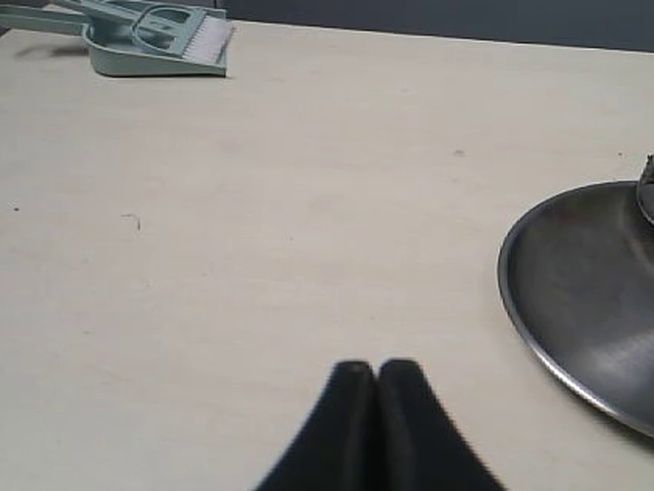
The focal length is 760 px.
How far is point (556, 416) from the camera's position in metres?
0.335

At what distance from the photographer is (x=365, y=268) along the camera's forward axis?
0.416 m

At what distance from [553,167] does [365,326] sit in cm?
19.5

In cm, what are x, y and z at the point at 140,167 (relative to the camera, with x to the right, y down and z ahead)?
(-11.9, -5.0, 49.9)

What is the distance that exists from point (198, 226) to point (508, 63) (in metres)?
0.316

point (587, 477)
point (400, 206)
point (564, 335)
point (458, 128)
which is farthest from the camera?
point (458, 128)

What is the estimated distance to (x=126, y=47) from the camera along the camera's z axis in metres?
0.613

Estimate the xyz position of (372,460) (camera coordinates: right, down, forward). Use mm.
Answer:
(6, 26, 93)

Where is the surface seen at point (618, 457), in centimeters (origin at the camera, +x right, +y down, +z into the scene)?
(12.1, 8.8, 31.8)

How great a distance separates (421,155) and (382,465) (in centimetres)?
42.5

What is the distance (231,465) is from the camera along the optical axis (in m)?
0.319

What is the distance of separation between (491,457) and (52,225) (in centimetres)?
28.0

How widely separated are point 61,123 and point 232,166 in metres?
0.137

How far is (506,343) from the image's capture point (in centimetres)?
37.0

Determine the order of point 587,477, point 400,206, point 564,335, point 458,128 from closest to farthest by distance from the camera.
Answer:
point 587,477 → point 564,335 → point 400,206 → point 458,128

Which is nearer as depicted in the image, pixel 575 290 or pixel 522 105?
pixel 575 290

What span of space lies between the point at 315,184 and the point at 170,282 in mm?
120

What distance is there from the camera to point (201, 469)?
318mm

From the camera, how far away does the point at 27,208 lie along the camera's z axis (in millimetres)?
464

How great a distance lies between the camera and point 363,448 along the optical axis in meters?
0.091

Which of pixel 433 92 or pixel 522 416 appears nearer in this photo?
pixel 522 416

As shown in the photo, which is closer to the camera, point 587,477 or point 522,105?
point 587,477

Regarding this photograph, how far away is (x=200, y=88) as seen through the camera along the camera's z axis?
0.590 m
